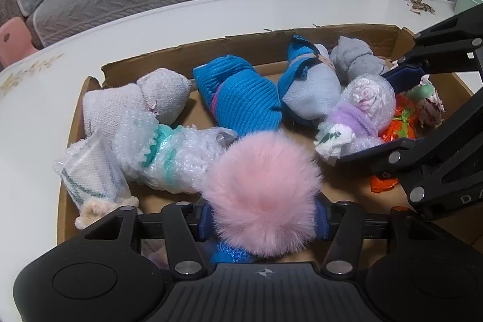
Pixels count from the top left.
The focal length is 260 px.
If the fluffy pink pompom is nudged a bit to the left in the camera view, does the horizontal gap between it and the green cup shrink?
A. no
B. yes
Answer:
A
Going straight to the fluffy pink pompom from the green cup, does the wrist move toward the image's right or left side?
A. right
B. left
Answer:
B
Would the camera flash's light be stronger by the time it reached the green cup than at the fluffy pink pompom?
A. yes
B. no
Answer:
B
